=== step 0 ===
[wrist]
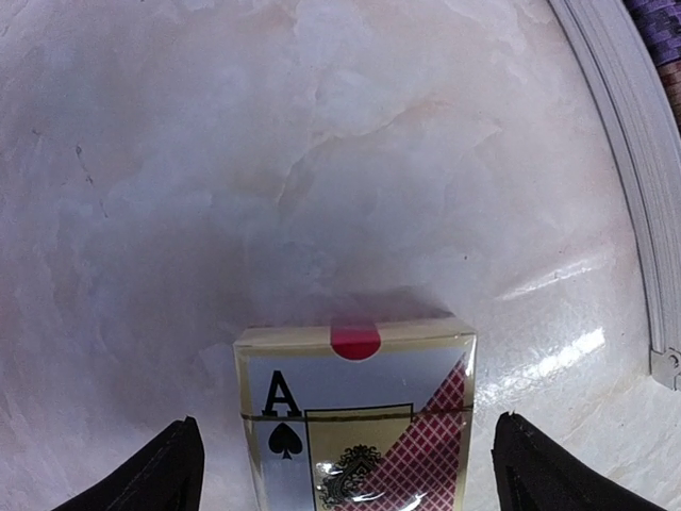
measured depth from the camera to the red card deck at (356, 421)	0.094 m
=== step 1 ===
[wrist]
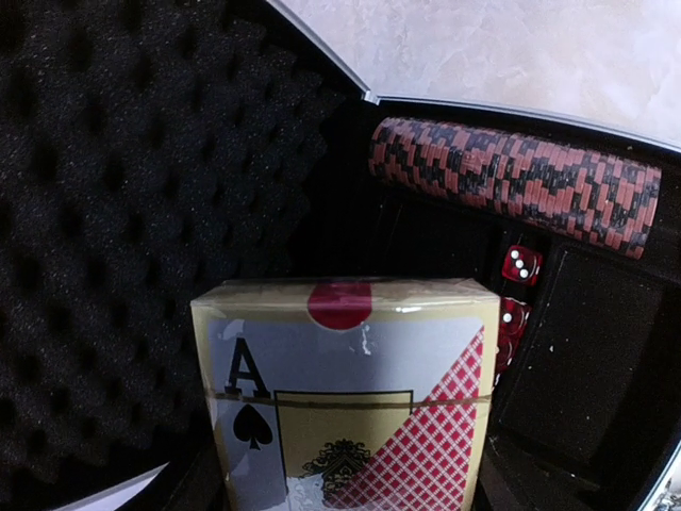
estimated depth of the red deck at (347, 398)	0.072 m
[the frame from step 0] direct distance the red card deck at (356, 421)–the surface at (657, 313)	0.122 m
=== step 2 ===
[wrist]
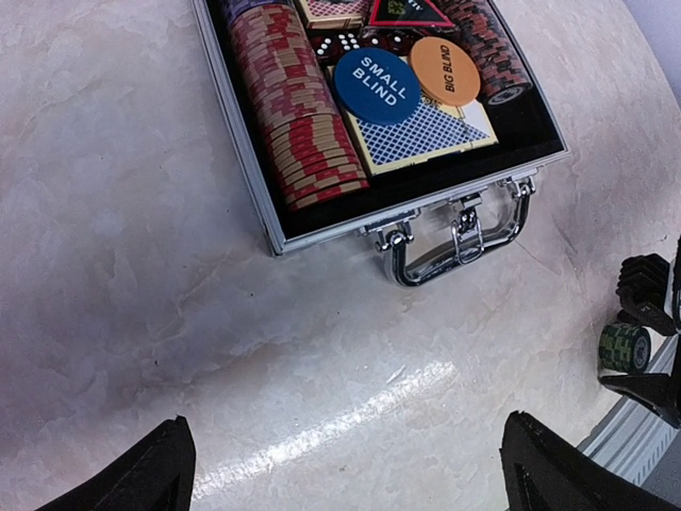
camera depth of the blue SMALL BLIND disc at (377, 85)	0.183 m
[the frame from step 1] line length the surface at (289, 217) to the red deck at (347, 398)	0.139 m
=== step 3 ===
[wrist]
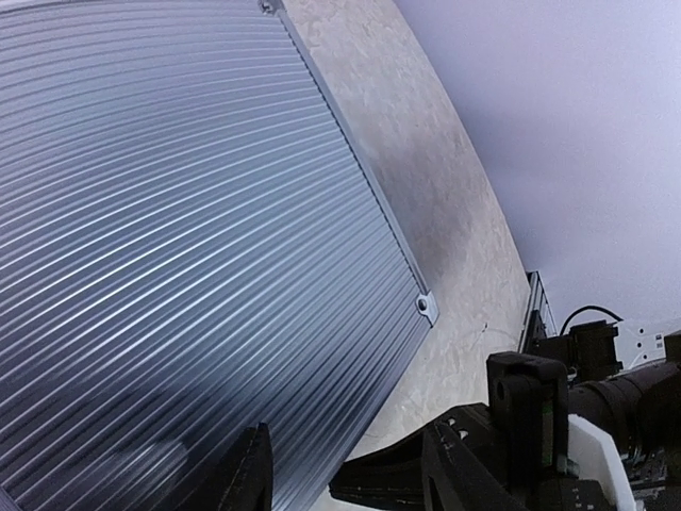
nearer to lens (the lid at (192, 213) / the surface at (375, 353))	the lid at (192, 213)
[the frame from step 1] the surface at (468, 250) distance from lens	0.182 m
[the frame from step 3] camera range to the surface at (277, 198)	0.137 m
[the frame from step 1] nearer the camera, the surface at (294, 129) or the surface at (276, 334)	the surface at (276, 334)
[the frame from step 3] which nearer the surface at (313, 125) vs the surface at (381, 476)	the surface at (381, 476)
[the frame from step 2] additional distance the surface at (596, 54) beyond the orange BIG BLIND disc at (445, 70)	0.110 m
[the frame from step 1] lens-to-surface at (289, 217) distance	0.199 m
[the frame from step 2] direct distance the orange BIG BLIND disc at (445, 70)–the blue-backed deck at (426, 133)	0.046 m
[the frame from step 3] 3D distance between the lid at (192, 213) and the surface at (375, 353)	0.092 m
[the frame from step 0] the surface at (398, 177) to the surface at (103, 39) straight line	0.123 m
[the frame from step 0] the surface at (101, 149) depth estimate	0.109 m
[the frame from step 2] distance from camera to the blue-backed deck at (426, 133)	0.193 m
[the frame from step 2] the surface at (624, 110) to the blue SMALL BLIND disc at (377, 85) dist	0.323 m
